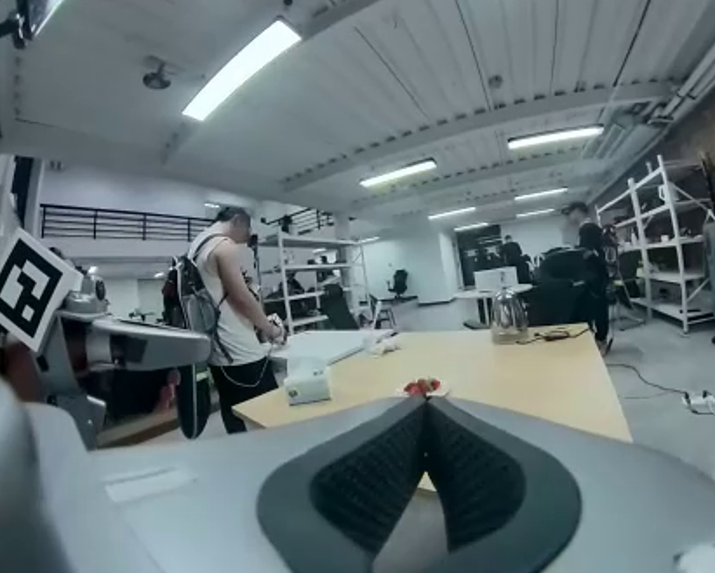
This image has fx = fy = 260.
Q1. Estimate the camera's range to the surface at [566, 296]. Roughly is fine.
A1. 101 centimeters

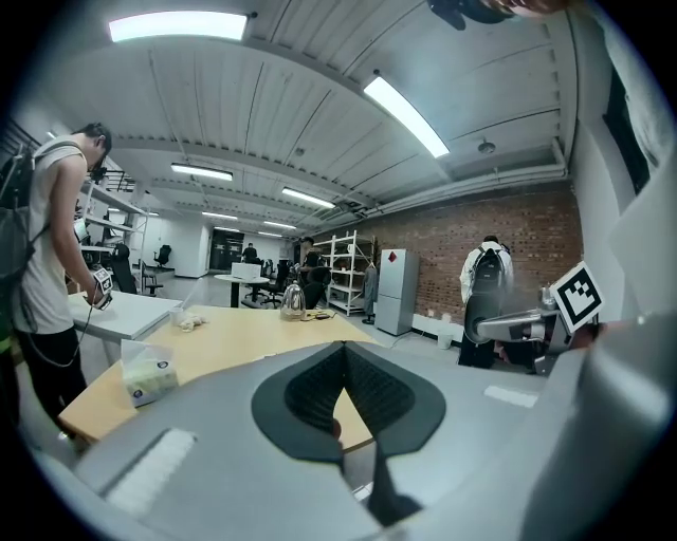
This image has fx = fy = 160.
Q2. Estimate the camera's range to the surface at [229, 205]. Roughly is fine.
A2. 435 centimeters

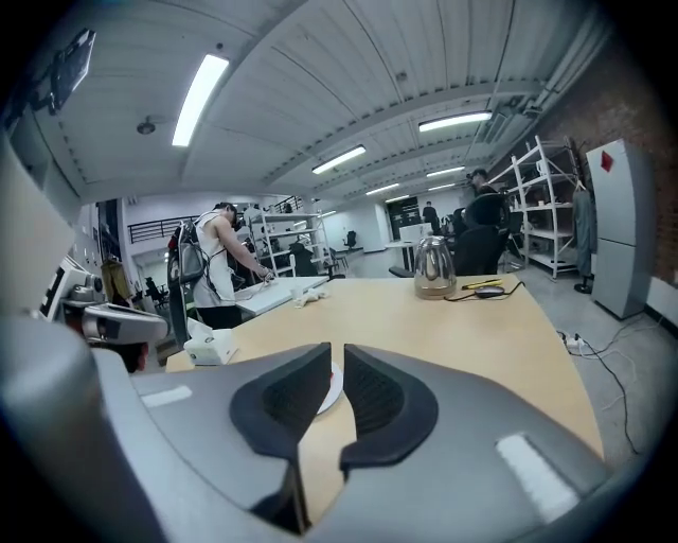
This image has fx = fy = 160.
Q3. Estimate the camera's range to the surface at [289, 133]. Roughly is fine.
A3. 205 centimeters

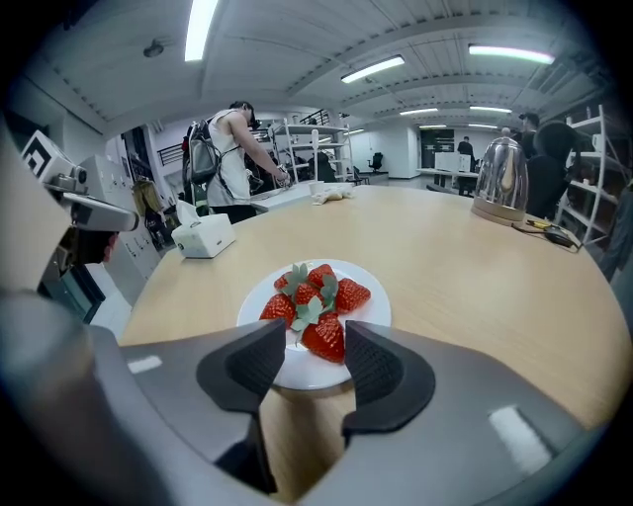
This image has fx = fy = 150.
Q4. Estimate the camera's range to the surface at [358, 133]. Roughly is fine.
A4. 510 centimeters

